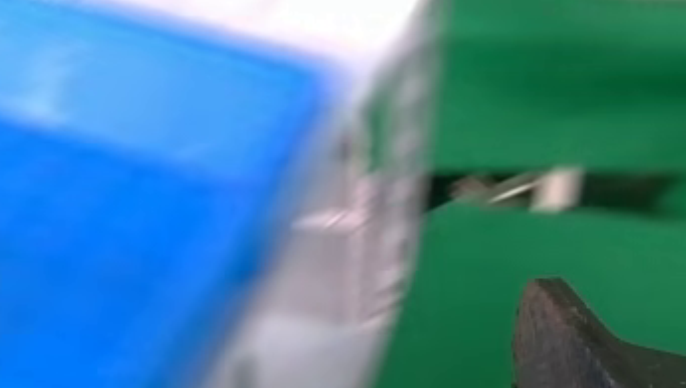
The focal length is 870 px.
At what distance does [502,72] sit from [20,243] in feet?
3.472

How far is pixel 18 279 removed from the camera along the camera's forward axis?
1.110 ft

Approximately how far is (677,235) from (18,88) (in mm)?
638

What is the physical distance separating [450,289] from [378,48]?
1.002 ft

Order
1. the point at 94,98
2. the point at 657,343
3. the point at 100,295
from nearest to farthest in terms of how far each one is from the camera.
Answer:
1. the point at 100,295
2. the point at 94,98
3. the point at 657,343

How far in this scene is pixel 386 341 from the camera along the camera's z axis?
2.370 ft

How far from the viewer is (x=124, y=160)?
0.417m

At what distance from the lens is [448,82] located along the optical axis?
134.9 cm

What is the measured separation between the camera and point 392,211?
81.7cm

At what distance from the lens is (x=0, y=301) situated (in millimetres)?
326

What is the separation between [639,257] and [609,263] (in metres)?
0.029

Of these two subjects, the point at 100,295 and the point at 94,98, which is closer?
the point at 100,295

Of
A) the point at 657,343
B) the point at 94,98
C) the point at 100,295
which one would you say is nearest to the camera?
the point at 100,295

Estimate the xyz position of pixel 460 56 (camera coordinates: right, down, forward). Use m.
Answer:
(0.161, -0.197, 1.327)

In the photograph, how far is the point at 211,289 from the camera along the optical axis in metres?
0.270

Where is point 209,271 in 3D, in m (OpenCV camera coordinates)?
(-0.042, 0.024, 0.268)

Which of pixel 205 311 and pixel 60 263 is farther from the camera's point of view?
pixel 60 263

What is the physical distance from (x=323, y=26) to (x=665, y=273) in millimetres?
419

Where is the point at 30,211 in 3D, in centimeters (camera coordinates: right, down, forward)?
(-14.1, 0.8, 37.4)

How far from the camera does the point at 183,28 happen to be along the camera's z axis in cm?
39.4

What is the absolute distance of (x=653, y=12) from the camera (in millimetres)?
1321

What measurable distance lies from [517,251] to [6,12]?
1.796 ft

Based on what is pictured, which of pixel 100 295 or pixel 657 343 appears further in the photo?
pixel 657 343
